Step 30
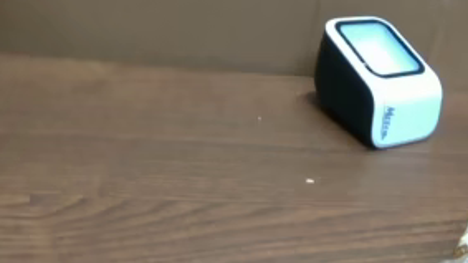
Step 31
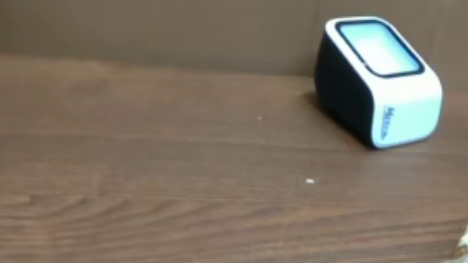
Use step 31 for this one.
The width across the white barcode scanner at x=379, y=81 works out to fourteen centimetres.
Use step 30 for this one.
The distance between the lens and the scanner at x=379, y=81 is forty-nine centimetres.
